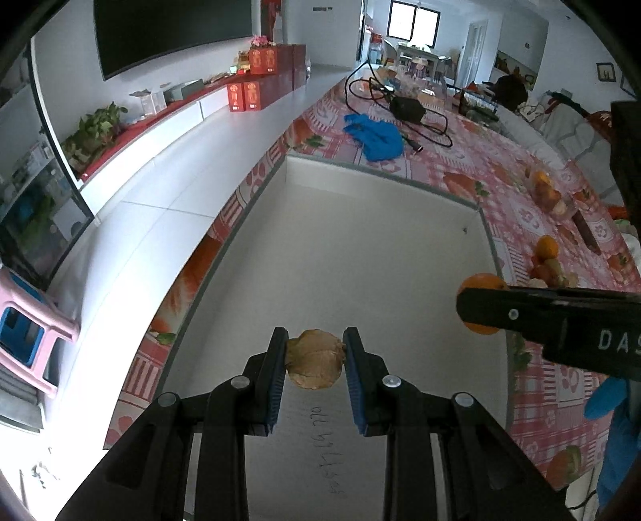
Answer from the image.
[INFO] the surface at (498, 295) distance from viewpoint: 0.092 m.
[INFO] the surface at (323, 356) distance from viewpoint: 0.102 m.
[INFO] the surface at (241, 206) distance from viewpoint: 0.190 m.
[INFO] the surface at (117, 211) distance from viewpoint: 1.014 m.
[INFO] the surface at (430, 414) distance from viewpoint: 0.063 m.
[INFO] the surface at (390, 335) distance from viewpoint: 0.159 m.
